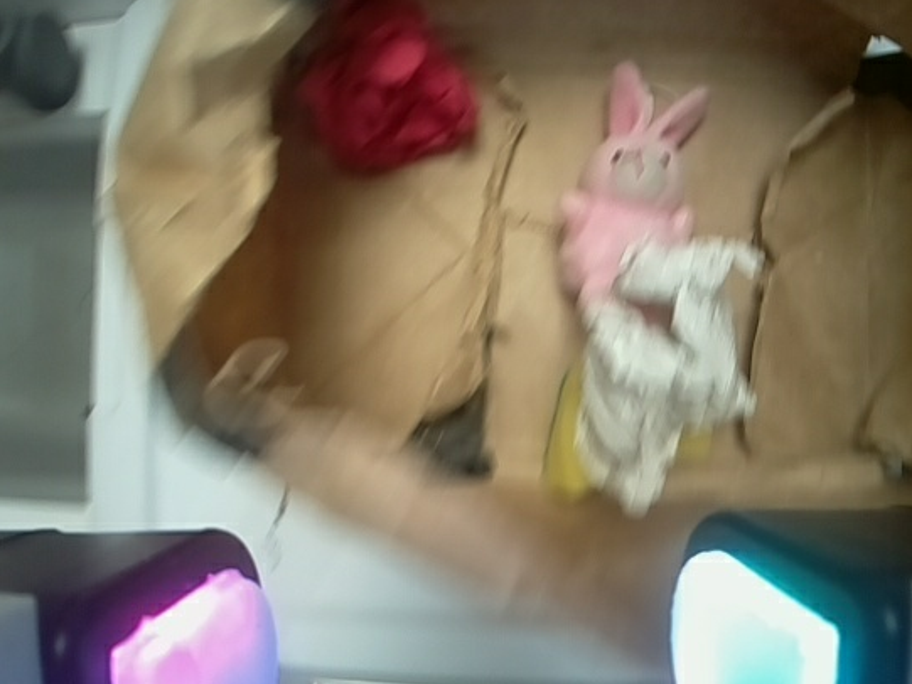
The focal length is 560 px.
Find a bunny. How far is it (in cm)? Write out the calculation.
Location: (626, 204)
Edges: (582, 175), (692, 214)
Apparent span = sqrt((692 - 582)**2 + (214 - 175)**2) = 117 px
True span ~ 4.2 cm
Depth = focal length * true span / apparent span = 560 * 4.2 / 117 = 20.1 cm
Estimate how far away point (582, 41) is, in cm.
21.6
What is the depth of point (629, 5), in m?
0.207
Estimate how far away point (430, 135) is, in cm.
20.8
